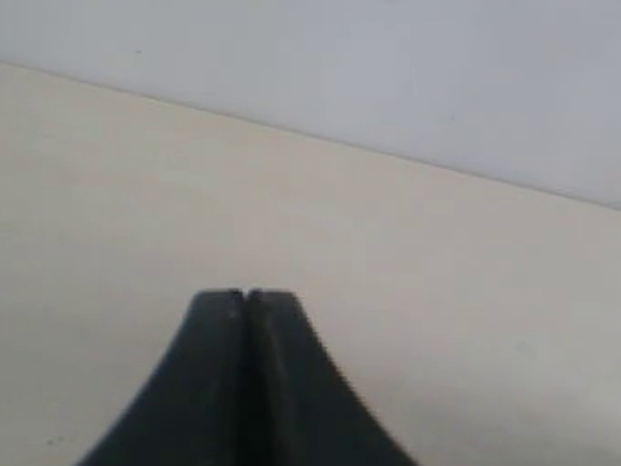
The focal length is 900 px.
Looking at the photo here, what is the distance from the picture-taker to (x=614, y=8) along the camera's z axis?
0.671 meters

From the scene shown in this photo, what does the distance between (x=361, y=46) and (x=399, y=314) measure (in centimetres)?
23.1

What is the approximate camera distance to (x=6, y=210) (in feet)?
1.699

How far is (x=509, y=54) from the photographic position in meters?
0.690

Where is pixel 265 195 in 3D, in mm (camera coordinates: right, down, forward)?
(-31, -26, 620)

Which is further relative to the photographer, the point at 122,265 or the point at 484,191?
the point at 484,191

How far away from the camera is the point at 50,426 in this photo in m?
0.400

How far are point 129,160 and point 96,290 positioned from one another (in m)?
0.148

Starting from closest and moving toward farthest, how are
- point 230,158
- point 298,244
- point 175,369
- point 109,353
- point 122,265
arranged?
1. point 175,369
2. point 109,353
3. point 122,265
4. point 298,244
5. point 230,158

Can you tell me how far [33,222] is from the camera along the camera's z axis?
0.516 metres

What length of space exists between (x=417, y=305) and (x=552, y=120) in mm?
246

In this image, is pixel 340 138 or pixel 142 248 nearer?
pixel 142 248

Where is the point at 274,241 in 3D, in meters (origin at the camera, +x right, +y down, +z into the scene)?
(-0.023, 0.005, 0.575)

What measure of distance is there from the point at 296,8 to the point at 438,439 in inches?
13.24

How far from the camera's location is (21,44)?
0.669m

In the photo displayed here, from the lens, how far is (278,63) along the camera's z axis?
2.252 feet

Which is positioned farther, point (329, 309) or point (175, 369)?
point (329, 309)

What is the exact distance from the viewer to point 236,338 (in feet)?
0.335

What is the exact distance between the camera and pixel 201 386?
92mm

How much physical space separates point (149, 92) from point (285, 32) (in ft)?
0.390

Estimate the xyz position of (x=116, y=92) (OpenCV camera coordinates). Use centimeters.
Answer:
(-15.0, -10.8, 68.6)

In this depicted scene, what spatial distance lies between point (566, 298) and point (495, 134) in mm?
163

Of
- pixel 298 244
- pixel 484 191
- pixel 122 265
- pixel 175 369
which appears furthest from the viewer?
pixel 484 191
